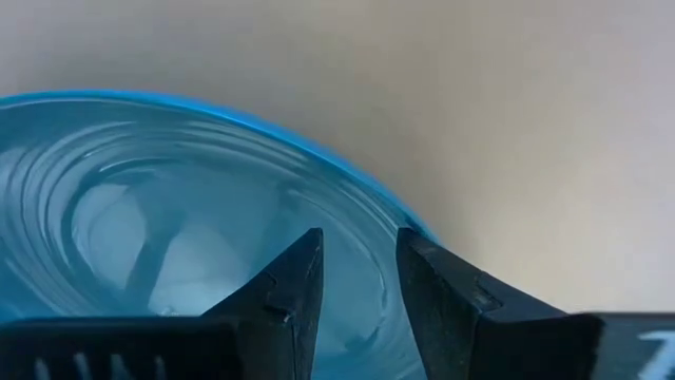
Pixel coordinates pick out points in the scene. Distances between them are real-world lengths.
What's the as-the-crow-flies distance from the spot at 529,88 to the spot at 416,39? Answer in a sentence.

From the spot at 529,88 to the spot at 416,39 it is 3.7 centimetres.

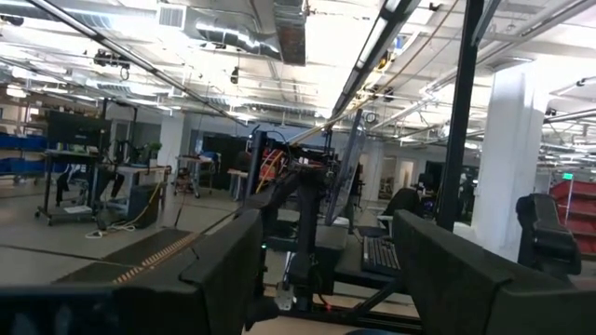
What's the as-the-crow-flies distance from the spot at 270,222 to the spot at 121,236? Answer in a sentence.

From the spot at 270,222 to the spot at 121,236 it is 387.0 centimetres.

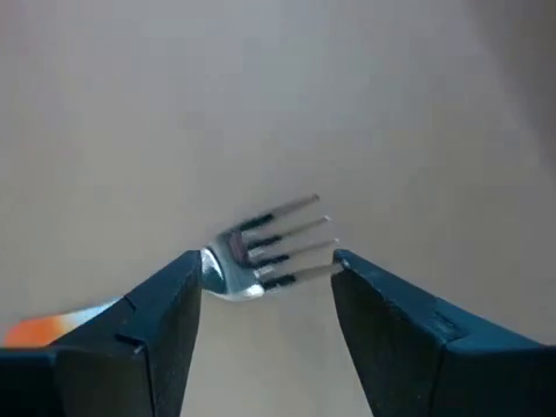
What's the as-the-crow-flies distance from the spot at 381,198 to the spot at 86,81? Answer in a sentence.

From the spot at 381,198 to the spot at 86,81 it is 14.3 centimetres.

